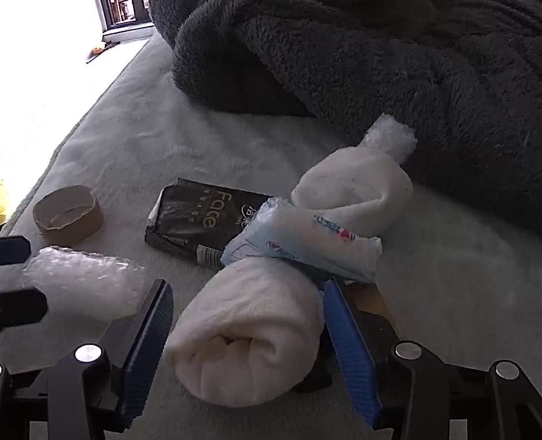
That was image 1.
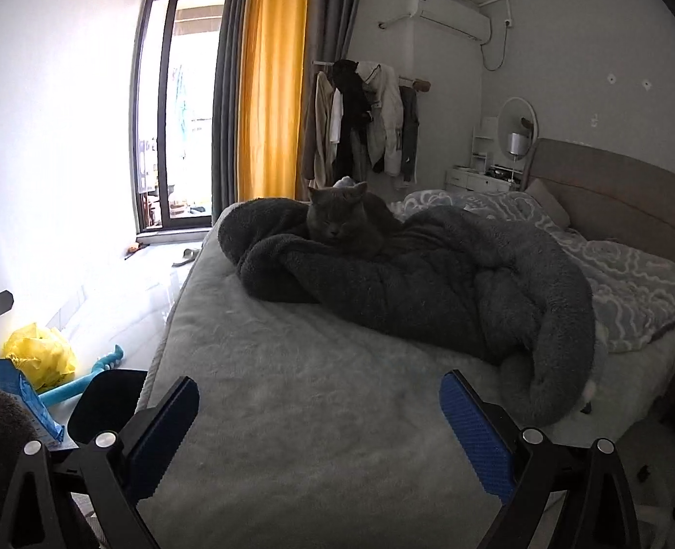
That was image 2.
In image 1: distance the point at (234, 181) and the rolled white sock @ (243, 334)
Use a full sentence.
The estimated distance from the rolled white sock @ (243, 334) to the point at (234, 181) is 16cm.
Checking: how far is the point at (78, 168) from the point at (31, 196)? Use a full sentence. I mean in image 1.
The point at (31, 196) lies at a distance from the point at (78, 168) of about 6cm.
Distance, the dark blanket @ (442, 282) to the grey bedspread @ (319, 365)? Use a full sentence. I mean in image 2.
From the dark blanket @ (442, 282) to the grey bedspread @ (319, 365) it is 25cm.
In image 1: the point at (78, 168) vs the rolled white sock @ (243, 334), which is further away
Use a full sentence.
Comparing the point at (78, 168) with the rolled white sock @ (243, 334), the object at greater depth is the point at (78, 168).
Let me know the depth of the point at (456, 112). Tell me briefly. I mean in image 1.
The camera is separated from the point at (456, 112) by 23cm.
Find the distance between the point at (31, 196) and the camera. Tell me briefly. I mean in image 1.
From the lens, the point at (31, 196) is about 27cm away.
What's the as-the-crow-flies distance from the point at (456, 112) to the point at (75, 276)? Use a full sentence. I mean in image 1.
The distance from the point at (456, 112) to the point at (75, 276) is 27cm.
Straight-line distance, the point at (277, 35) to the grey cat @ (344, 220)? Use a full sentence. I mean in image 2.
The segment joining the point at (277, 35) and the grey cat @ (344, 220) has a length of 198cm.
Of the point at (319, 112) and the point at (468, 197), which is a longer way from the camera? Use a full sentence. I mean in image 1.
Comparing the point at (319, 112) with the point at (468, 197), the object at greater depth is the point at (319, 112).
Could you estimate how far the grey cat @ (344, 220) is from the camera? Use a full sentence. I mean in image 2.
In camera coordinates, the grey cat @ (344, 220) has a depth of 55cm.
